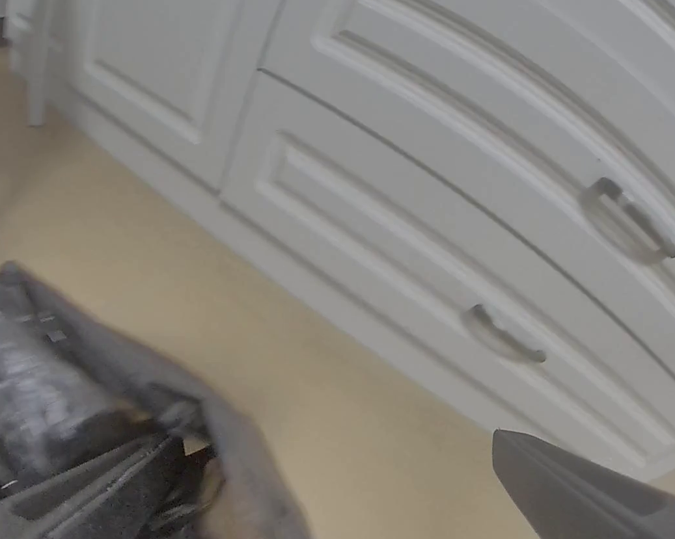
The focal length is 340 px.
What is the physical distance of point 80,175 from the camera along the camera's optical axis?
45.6 centimetres

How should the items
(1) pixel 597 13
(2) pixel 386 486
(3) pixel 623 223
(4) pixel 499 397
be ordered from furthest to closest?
1. (4) pixel 499 397
2. (2) pixel 386 486
3. (3) pixel 623 223
4. (1) pixel 597 13

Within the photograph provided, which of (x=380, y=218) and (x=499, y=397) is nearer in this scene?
(x=380, y=218)

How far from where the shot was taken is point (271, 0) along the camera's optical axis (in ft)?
0.953

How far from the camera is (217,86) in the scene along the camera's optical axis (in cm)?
36.4

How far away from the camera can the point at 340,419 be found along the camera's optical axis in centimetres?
38.7

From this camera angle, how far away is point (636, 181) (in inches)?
9.30

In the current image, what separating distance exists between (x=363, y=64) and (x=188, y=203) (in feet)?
1.093

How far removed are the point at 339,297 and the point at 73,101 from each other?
62.0 cm

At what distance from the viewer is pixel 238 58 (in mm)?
336

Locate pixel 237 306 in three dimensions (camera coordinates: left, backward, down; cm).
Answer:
(13.2, -43.6, 4.9)

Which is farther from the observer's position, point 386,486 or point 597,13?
point 386,486

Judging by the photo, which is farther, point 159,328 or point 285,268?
point 285,268

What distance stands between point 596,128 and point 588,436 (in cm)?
40.5

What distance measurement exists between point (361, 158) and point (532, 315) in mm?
253

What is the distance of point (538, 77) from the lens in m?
0.237

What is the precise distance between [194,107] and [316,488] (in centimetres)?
47.6

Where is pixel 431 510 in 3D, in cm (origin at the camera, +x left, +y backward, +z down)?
(-11.4, -34.5, 28.8)

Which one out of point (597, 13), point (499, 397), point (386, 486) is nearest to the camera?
point (597, 13)

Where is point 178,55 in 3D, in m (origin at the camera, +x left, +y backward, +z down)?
(0.202, -0.362, -0.274)

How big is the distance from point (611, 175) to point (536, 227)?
8.5cm

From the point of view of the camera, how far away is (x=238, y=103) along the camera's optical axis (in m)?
0.364

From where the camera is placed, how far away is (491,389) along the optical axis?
0.412 metres
